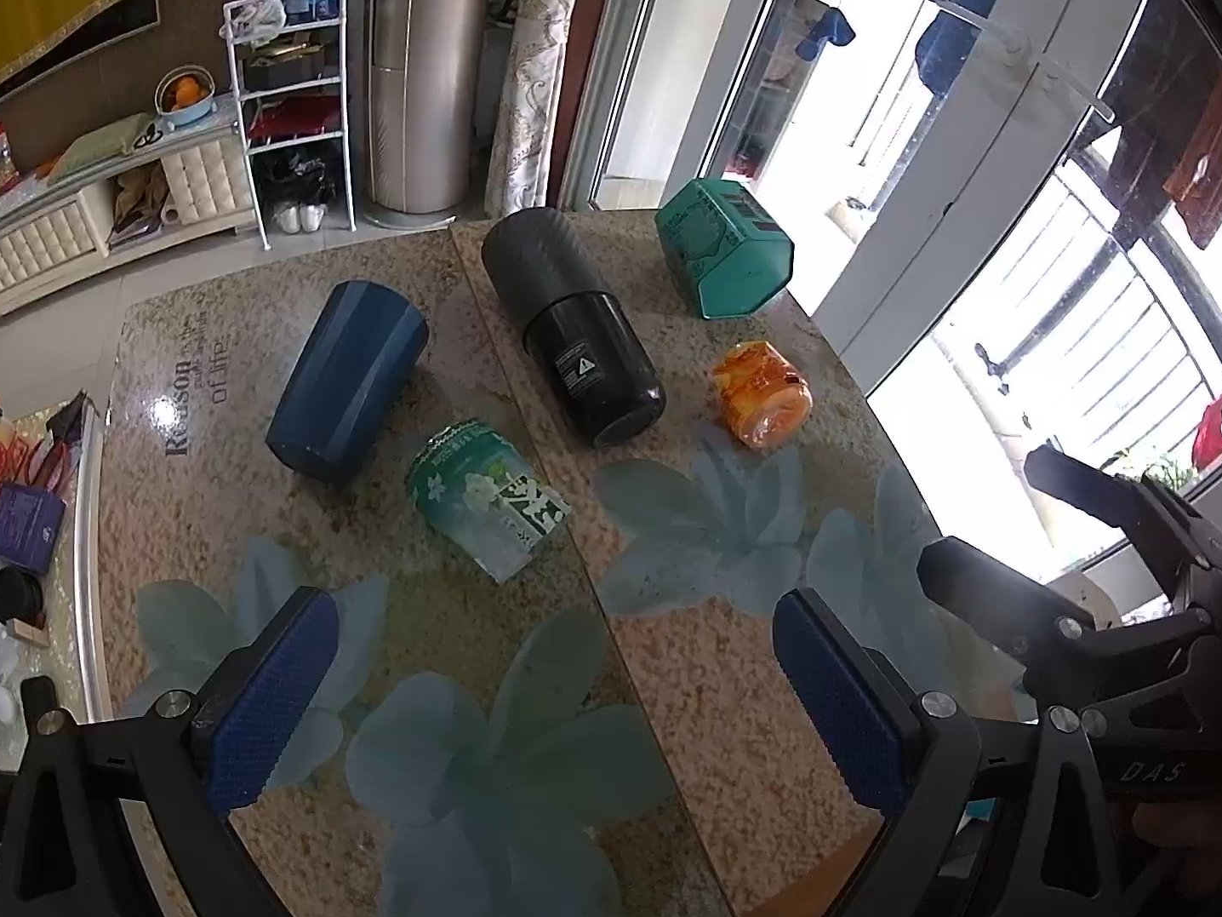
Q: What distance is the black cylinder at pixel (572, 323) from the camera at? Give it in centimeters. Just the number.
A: 32.9
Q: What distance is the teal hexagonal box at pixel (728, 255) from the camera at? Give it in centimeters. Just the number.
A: 38.6
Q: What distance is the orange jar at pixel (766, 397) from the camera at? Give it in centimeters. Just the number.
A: 34.2
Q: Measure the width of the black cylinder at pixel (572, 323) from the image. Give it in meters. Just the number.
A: 0.069
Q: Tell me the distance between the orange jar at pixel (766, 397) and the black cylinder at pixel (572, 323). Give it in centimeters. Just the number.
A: 14.2
